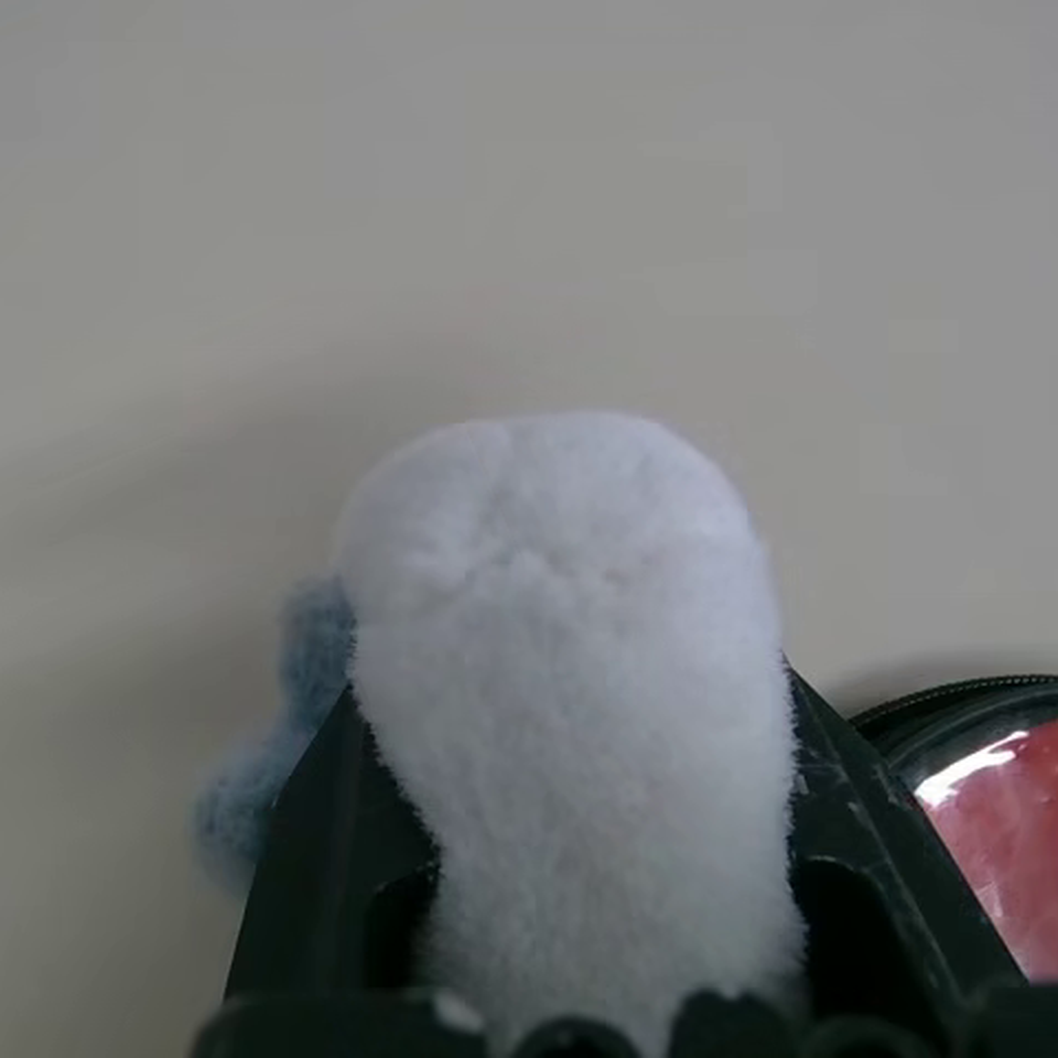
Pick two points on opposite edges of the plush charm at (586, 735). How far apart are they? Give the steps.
Real span ~ 3.2 cm
Endpoints: (391, 768), (789, 701)
Span in the image = sqrt((789 - 391)**2 + (768 - 701)**2) = 404 px
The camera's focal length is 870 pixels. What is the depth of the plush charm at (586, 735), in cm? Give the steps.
Depth = focal length * real span / span in the image = 870 * 3.2 / 404 = 6.9 cm
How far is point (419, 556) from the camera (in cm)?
7.2
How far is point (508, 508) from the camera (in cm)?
7.2
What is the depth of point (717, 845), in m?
0.061
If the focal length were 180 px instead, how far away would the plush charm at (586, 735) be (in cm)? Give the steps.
Depth = focal length * real span / span in the image = 180 * 3.2 / 404 = 1.4 cm
